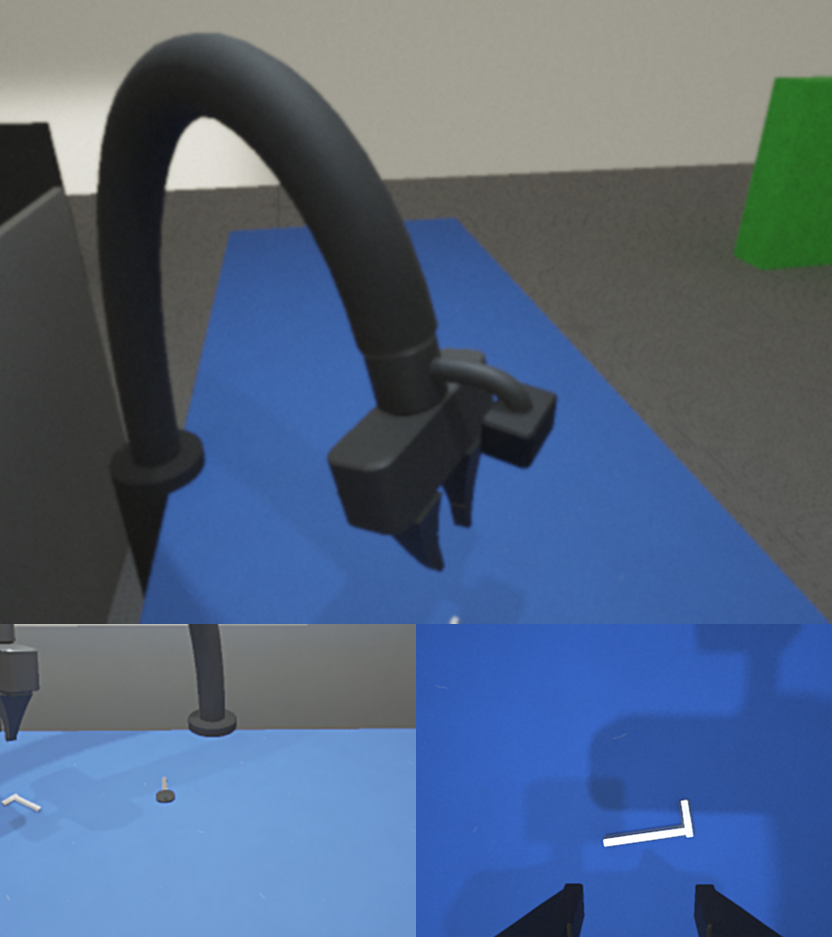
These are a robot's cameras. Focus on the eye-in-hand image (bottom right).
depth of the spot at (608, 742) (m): 0.210
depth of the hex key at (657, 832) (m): 0.203
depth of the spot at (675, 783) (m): 0.207
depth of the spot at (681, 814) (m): 0.202
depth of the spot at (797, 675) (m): 0.196
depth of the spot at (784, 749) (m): 0.199
